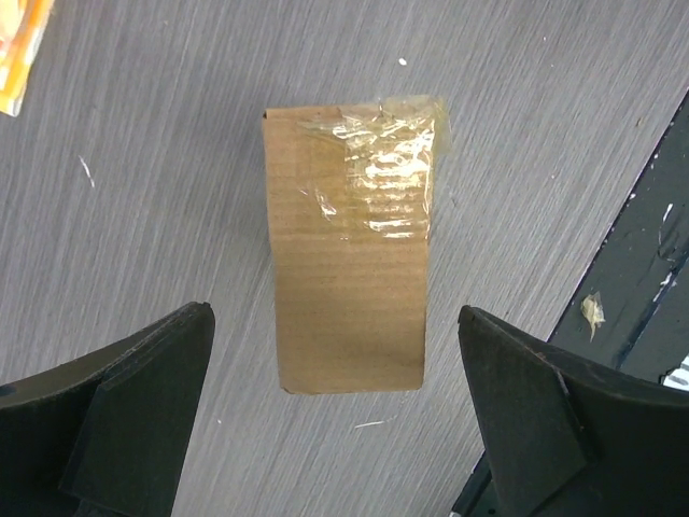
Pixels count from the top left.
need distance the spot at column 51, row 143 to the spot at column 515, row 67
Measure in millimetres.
334 mm.
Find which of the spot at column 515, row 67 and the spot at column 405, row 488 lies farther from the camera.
The spot at column 405, row 488.
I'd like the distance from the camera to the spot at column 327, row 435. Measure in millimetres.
354 mm.
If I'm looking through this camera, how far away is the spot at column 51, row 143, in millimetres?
304 mm.
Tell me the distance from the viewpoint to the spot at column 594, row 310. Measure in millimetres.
319 mm.
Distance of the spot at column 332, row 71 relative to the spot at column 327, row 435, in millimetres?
284 mm.
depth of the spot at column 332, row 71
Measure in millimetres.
290 mm.
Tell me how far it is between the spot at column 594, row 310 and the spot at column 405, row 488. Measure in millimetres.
216 mm.
